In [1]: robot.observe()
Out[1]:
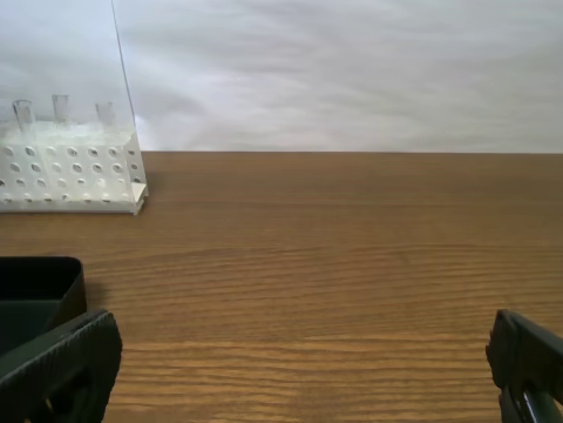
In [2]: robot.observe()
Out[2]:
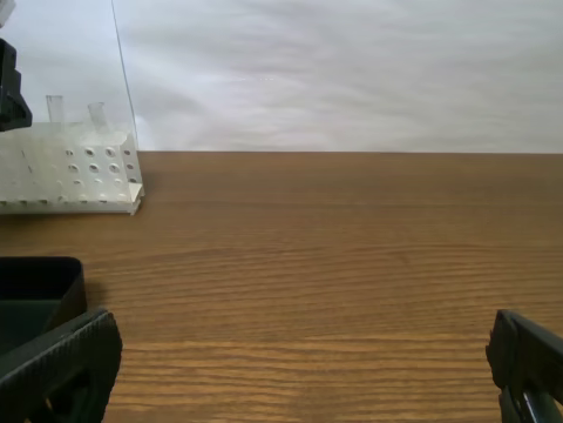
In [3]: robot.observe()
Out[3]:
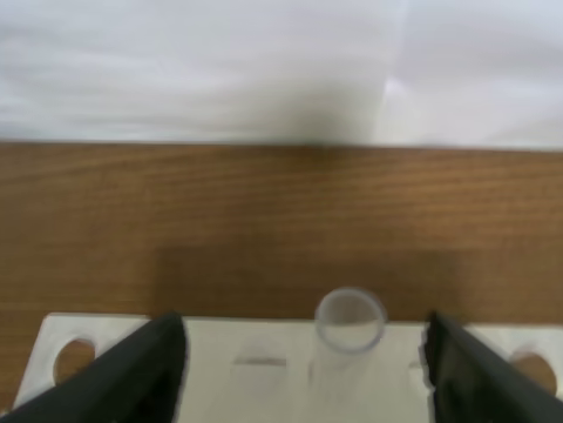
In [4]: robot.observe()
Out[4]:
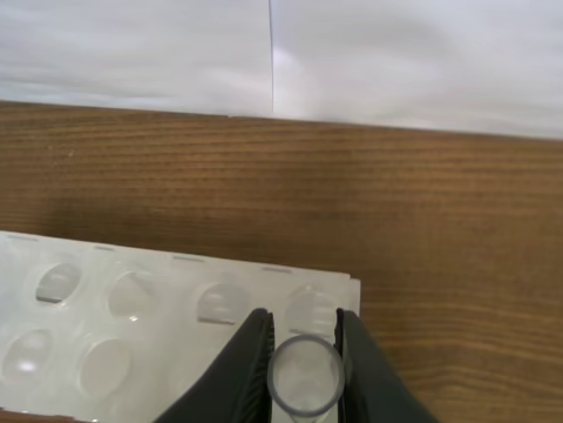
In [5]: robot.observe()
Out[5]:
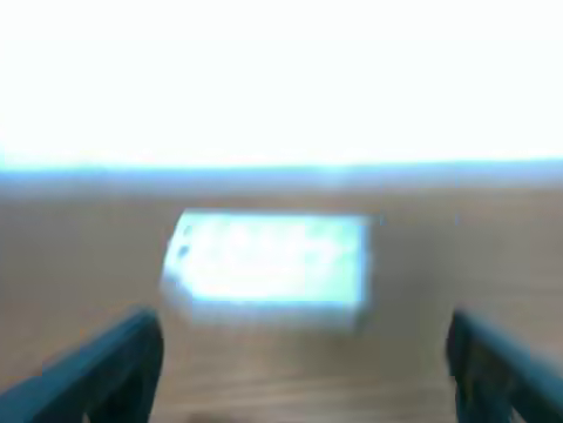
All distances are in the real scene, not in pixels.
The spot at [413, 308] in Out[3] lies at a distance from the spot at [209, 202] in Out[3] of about 147 millimeters.
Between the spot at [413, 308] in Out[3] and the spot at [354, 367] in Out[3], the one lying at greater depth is the spot at [413, 308] in Out[3].
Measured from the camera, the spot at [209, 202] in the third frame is 262 millimeters away.
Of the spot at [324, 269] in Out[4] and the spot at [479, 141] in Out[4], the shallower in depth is the spot at [324, 269] in Out[4].
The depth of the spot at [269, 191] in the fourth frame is 261 millimeters.
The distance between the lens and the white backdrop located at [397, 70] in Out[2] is 565 millimeters.
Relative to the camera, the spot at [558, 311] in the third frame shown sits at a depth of 207 millimeters.
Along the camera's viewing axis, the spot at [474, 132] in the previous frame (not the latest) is 284 millimeters out.
